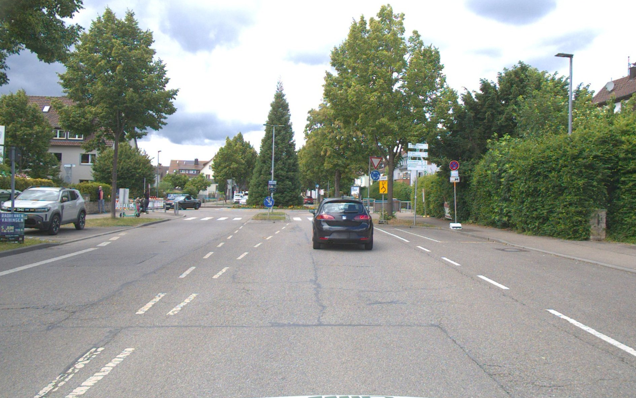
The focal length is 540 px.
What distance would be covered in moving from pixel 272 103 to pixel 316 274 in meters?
46.0

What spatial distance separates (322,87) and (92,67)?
1196cm

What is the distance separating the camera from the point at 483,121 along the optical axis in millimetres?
28722

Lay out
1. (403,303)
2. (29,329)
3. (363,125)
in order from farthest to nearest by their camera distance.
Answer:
(363,125) > (403,303) > (29,329)

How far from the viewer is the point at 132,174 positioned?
60.0 m

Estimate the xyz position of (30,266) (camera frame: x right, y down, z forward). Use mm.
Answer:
(-6146, 1378, 11651)

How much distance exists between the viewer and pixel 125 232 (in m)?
22.9

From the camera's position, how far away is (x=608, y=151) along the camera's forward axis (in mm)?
17452

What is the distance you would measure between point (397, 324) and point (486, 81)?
82.4 feet

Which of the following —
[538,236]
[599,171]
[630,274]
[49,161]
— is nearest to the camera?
[630,274]

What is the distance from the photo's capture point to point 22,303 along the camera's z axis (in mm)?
7540

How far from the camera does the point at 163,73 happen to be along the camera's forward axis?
94.5ft

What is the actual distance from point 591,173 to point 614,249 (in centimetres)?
333

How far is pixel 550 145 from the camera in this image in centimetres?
1908

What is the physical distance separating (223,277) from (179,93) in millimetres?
20330

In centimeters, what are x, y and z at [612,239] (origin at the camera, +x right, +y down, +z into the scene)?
(952, 126, 1738)

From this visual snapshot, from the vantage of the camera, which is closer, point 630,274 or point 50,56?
point 630,274

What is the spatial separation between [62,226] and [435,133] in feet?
59.6

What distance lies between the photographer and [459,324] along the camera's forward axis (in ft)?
21.9

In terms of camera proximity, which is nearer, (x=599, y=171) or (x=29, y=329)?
(x=29, y=329)

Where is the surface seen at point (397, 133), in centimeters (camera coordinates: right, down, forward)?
(400, -314, 2721)

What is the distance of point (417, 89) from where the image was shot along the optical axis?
2825 cm

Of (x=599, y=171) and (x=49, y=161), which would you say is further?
(x=49, y=161)
